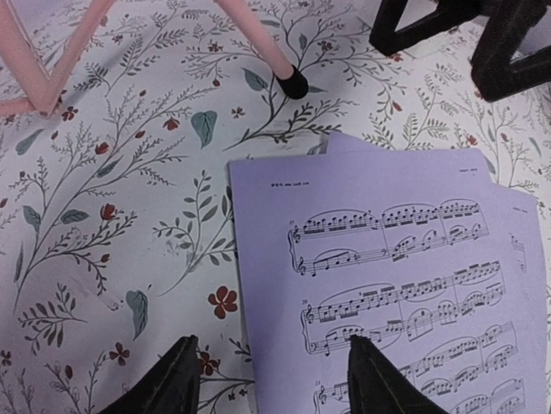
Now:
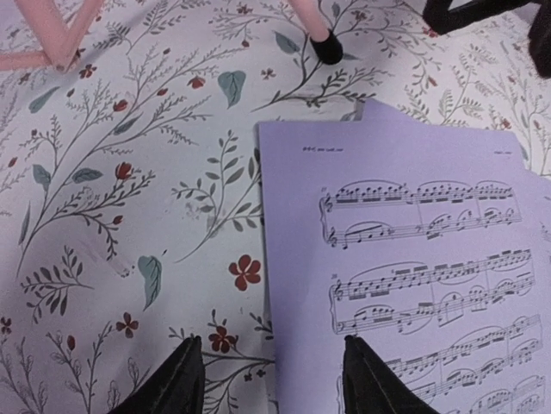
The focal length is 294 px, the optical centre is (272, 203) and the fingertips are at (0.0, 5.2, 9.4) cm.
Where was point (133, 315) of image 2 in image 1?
[124, 344]
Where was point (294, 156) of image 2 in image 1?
[263, 192]
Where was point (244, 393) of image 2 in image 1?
[229, 411]
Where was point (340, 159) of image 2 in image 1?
[306, 192]
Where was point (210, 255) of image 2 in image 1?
[190, 288]
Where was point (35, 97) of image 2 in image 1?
[21, 139]
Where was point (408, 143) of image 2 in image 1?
[372, 171]
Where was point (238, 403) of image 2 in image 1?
out of view
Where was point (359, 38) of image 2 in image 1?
[325, 69]
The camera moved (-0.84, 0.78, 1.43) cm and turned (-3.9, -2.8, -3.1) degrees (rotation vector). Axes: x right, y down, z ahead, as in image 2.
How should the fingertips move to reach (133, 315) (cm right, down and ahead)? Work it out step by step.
In image 1: (124, 344)
Lens distortion: too large to triangulate
Depth by eye: about 13.1 cm
Right of the camera: about -7.1 cm
Down from the camera: about 5.7 cm
From the fingertips = (right, down, depth) - fingertips = (-7.1, 5.7, 13.1) - (0.0, 5.2, 9.4) = (-7.1, 0.5, 3.7) cm
Would the fingertips close on that exact spot? no
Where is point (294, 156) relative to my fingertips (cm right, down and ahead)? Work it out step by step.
In image 1: (263, 192)
Lens distortion: small
With the camera's turn undone = (263, 192) rotated by (3.9, 2.8, 3.1) degrees = (279, 172)
Disparity in y = 172 - 156 = 16 px
Pixels from centre = 172 - 203 = -31 px
Depth = (focal length * move down - pixels from centre * move ahead) / disparity = (294 * 0.78 - (-31) * 1.43) / 16 = (229.32 - (-44.33)) / 16 = 273.65 / 16 = 17.1 cm
Right of the camera = (x - centre x) * depth / focal length = (294 - 272) * 17.1 / 294 = 1.3 cm
Down from the camera = (y - centre y) * depth / focal length = (156 - 203) * 17.1 / 294 = -2.7 cm
From the fingertips = (right, down, depth) - fingertips = (1.3, -2.7, 17.1) - (0.0, 5.2, 9.4) = (1.3, -7.9, 7.7) cm
Would the fingertips close on that exact spot? no
